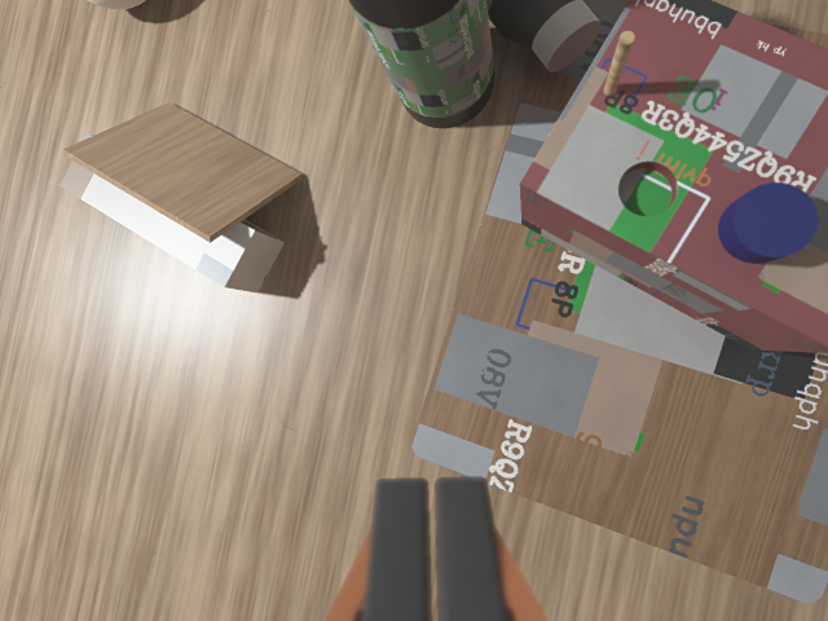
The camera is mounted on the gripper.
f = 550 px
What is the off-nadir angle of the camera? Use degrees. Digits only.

12

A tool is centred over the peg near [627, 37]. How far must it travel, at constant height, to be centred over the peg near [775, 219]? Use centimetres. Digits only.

7.3

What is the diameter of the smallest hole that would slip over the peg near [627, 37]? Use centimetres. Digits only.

0.4

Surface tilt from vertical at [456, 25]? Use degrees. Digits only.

0

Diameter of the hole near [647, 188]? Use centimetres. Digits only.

2.1

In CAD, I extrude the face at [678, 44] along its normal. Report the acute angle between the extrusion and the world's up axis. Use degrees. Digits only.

0

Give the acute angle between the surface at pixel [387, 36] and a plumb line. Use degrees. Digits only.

0

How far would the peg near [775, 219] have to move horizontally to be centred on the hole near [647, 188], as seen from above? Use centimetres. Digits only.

3.9

